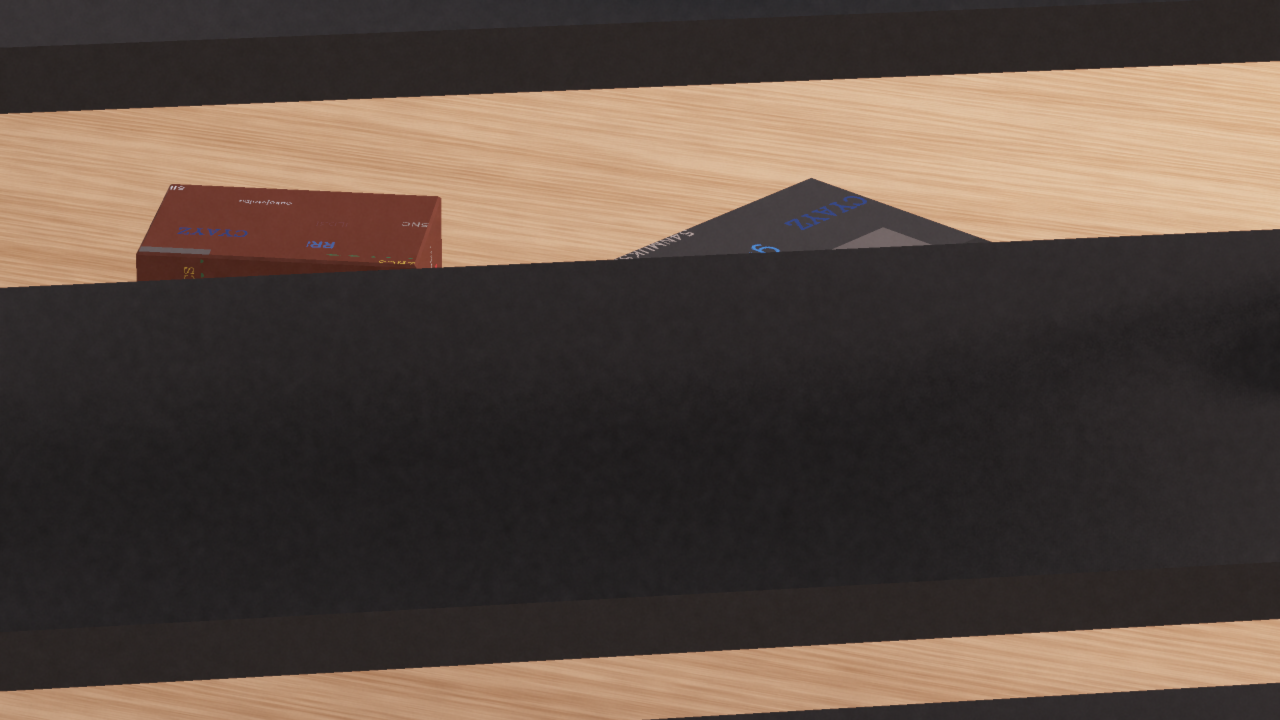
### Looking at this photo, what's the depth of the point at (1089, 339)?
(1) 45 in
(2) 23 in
1

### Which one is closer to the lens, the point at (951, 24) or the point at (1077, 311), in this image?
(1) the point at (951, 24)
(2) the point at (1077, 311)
1

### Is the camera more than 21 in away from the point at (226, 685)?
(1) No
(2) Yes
2

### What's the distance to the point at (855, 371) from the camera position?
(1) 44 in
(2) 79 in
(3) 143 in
1

